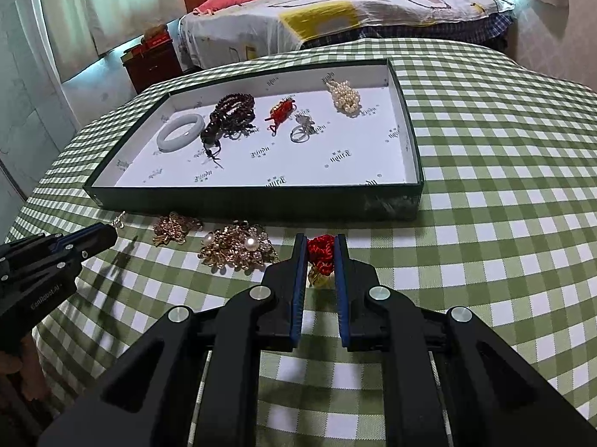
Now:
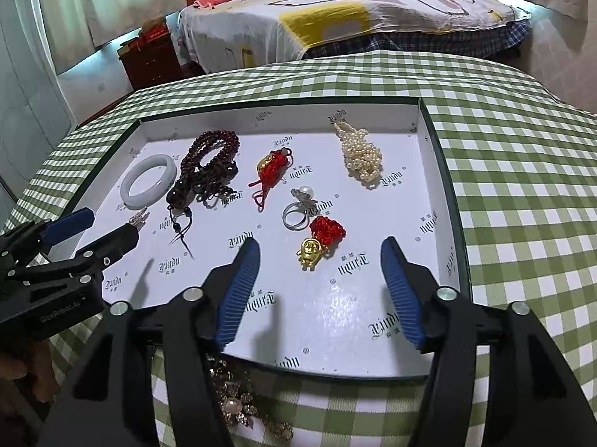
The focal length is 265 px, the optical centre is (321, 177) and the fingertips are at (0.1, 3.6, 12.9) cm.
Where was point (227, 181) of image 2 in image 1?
[248, 122]
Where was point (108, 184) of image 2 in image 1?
[142, 141]
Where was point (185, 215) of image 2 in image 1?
[216, 145]
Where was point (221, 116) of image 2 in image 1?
[240, 83]
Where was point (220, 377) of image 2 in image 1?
[242, 227]
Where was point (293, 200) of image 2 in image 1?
[297, 124]
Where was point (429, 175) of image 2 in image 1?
[395, 107]
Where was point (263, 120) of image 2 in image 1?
[272, 85]
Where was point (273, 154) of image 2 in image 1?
[282, 103]
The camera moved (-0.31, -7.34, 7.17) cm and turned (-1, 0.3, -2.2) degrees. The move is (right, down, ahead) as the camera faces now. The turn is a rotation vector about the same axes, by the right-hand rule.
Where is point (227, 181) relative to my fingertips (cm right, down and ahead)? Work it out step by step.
Same point in image 1: (248, 122)
Lens distortion: small
Without the rotation = (248, 122) rotated by (1, -0.3, 2.2) degrees = (248, 114)
Disparity in y = 114 - 181 = -67 px
Pixels from centre = 114 - 177 = -63 px
Depth = (focal length · move down - pixels from centre · move ahead) / disparity = (265 · (-7.34) - (-63) · 7.17) / (-67) = (-1945.1 - (-451.71)) / (-67) = -1493.39 / (-67) = 22.3 cm
Right of the camera ≈ -8.2 cm
Down from the camera ≈ 0.4 cm
From the fingertips = (right, down, depth) - fingertips = (-8.2, 0.4, 22.3) - (0.1, 3.6, 12.9) = (-8.3, -3.2, 9.4) cm
Between the fingers? no
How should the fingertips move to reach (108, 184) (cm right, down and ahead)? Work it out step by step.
Same point in image 1: (142, 141)
Lens distortion: too large to triangulate
Depth by eye ≈ 22.8 cm
Right of the camera ≈ -24.1 cm
Down from the camera ≈ 0.8 cm
From the fingertips = (right, down, depth) - fingertips = (-24.1, 0.8, 22.8) - (0.1, 3.6, 12.9) = (-24.2, -2.8, 9.9) cm
Between the fingers? no
